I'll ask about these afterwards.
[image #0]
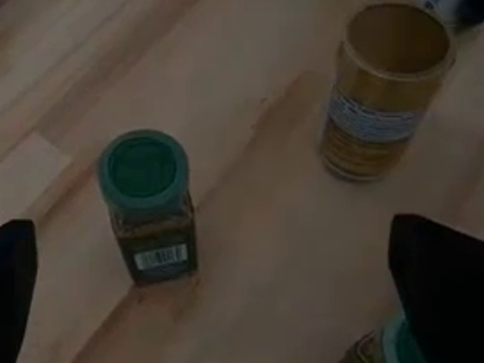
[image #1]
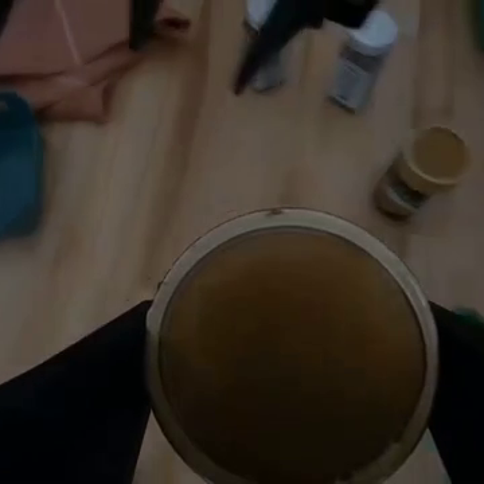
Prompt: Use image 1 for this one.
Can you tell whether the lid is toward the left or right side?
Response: right

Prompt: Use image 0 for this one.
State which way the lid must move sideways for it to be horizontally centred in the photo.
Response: right

